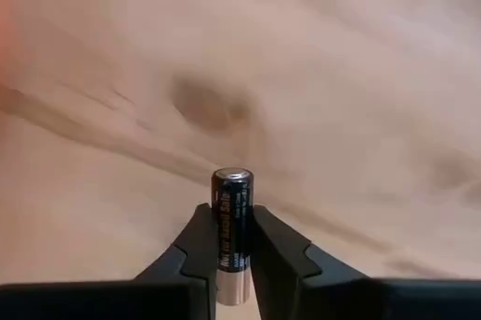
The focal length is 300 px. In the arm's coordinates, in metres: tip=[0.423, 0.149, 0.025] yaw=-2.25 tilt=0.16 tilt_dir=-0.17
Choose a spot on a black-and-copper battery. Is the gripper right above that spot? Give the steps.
Black-and-copper battery: pixel (232, 181)
Going straight down, the gripper lands at: (237, 218)
Error right in the image ≈ -0.002 m
Error up in the image ≈ 0.018 m
Image right, in the arm's axes = (cos(yaw), sin(yaw)) = (cos(-2.25), sin(-2.25)) = (-0.628, -0.778)
Image up, in the arm's axes = (-sin(yaw), cos(yaw)) = (0.778, -0.628)
Move = error right · image right + error up · image up = -0.002 · (-0.628, -0.778) + 0.018 · (0.778, -0.628) = (0.015, -0.010) m
New position = tip + move = (0.423, 0.149) + (0.015, -0.010) = (0.438, 0.139) m
Distance to move = √(0.015² + (-0.010)²) = 0.018 m
Lined up (within 0.02 m)? 0.018 < 0.02, so yes
